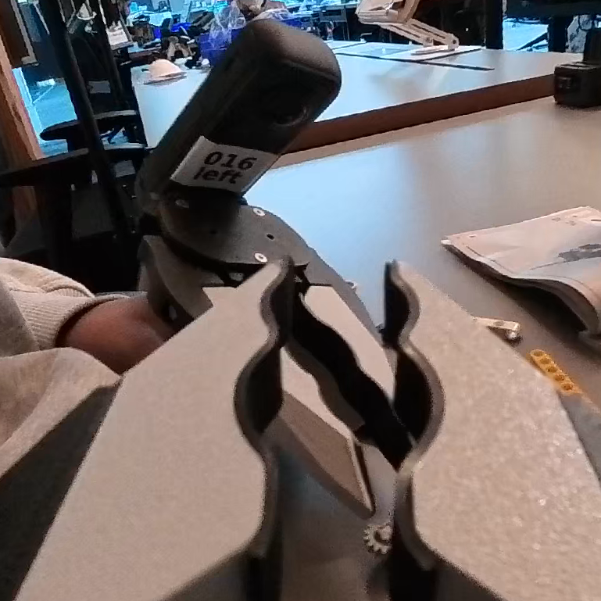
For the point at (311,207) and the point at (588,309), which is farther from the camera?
The point at (311,207)
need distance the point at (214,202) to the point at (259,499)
~231 mm
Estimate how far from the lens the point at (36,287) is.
~347 mm
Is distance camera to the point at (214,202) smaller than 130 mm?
No
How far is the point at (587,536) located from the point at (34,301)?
~295 mm
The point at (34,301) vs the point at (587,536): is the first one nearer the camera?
No
